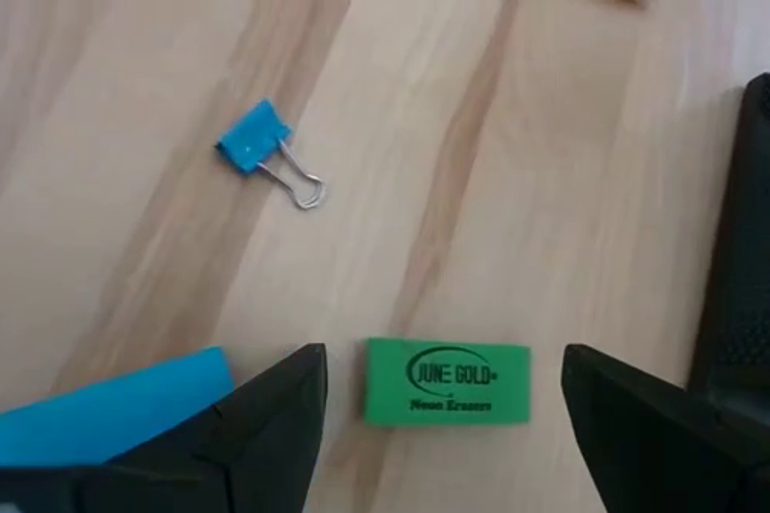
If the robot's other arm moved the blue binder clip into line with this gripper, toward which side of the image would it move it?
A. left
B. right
B.
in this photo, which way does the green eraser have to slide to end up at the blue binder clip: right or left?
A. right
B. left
B.
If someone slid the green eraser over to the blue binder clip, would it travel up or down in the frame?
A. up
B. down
A.
